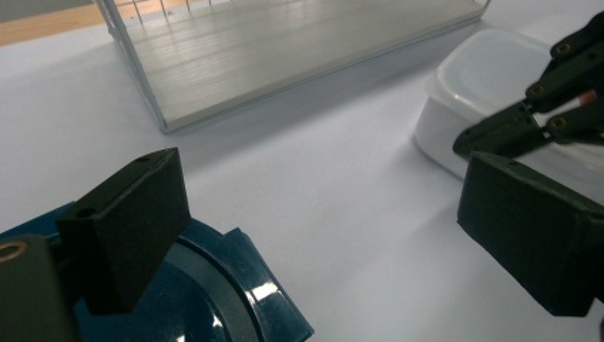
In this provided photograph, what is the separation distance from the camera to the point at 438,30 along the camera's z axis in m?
0.351

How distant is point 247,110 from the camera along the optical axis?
0.265 m

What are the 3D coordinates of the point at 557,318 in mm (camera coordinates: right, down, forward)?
(147, 85, 177)

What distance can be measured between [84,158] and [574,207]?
0.888ft

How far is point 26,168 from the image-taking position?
218mm

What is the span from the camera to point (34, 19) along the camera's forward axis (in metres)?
0.334

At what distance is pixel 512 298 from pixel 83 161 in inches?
11.78

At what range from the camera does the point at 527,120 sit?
15.6 centimetres

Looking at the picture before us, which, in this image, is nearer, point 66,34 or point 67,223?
point 67,223

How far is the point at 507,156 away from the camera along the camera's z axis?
165 mm

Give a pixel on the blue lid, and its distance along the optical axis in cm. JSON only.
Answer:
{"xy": [207, 299], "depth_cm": 11.7}

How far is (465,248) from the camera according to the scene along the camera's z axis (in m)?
0.200

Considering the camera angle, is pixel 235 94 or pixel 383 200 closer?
pixel 383 200

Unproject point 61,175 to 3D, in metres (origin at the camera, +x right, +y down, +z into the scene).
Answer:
(-0.169, 0.003, 0.216)

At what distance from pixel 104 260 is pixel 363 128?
22.4 cm

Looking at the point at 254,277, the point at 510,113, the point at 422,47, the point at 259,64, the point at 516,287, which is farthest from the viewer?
the point at 422,47

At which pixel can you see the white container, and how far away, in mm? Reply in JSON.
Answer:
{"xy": [492, 79], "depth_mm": 208}

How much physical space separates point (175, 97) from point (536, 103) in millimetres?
243

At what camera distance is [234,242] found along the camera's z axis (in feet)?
0.412
